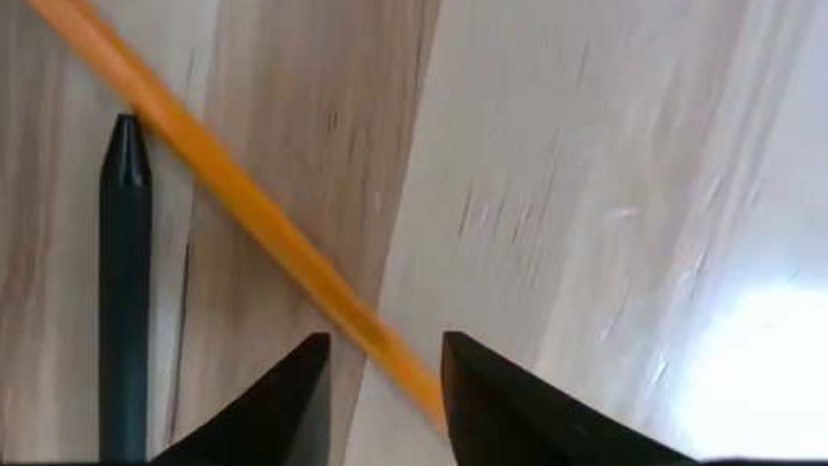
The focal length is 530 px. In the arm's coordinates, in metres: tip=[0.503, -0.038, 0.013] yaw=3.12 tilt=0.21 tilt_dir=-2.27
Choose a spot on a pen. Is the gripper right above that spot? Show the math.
Pen: pixel (125, 296)
Going straight down, the gripper lands at: (379, 334)
Gap right in the image ≈ -0.054 m
Gap up in the image ≈ 0.012 m
Image right, in the arm's axes = (cos(yaw), sin(yaw)) = (cos(3.12), sin(3.12)) = (-1.000, 0.022)
Image up, in the arm's axes = (-sin(yaw), cos(yaw)) = (-0.022, -1.000)
Move = gap right × image right + gap up × image up = -0.054 × (-1.000, 0.022) + 0.012 × (-0.022, -1.000) = (0.054, -0.013) m
Goal = tip + move = (0.503, -0.038) + (0.054, -0.013) = (0.557, -0.051) m
Distance to move = √(0.054² + (-0.013)²) = 0.056 m
Lined up (within 0.02 m)? 0.056 ≥ 0.02, so no
